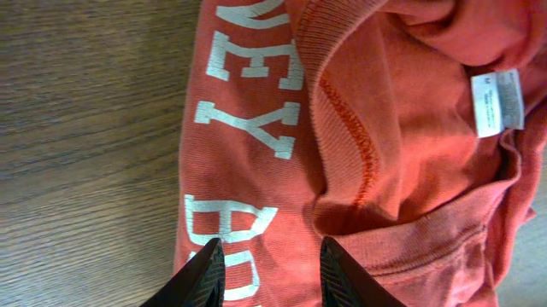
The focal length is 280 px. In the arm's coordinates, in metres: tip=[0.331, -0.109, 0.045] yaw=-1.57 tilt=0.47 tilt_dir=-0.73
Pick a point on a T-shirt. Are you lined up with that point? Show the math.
T-shirt: at (255, 153)
Spot straight below the gripper: (256, 230)
Offset right in the picture ≈ 0.000 m
Offset up in the picture ≈ 0.032 m
Picture right, in the arm's axes = (cos(yaw), sin(yaw)) = (cos(-1.57), sin(-1.57)) = (0.001, -1.000)
Picture up, in the arm's axes = (-sin(yaw), cos(yaw)) = (1.000, 0.001)
Move = offset right * picture right + offset up * picture up = 0.000 * (0.001, -1.000) + 0.032 * (1.000, 0.001) = (0.032, 0.000) m
New position = tip + move = (0.331, -0.109) + (0.032, 0.000) = (0.363, -0.109) m
Length of the move = sqrt(0.032^2 + 0.000^2) = 0.032 m
Lined up (within 0.02 m)? 0.032 >= 0.02, so no
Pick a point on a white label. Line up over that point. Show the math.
White label: at (497, 101)
Spot straight below the gripper: (256, 230)
Offset right in the picture ≈ 0.133 m
Offset up in the picture ≈ 0.056 m
Picture right, in the arm's axes = (cos(yaw), sin(yaw)) = (cos(-1.57), sin(-1.57)) = (0.001, -1.000)
Picture up, in the arm's axes = (-sin(yaw), cos(yaw)) = (1.000, 0.001)
Move = offset right * picture right + offset up * picture up = 0.133 * (0.001, -1.000) + 0.056 * (1.000, 0.001) = (0.056, -0.133) m
New position = tip + move = (0.331, -0.109) + (0.056, -0.133) = (0.387, -0.242) m
Length of the move = sqrt(0.056^2 + (-0.133)^2) = 0.144 m
Lined up already (within 0.02 m)? 0.144 >= 0.02, so no
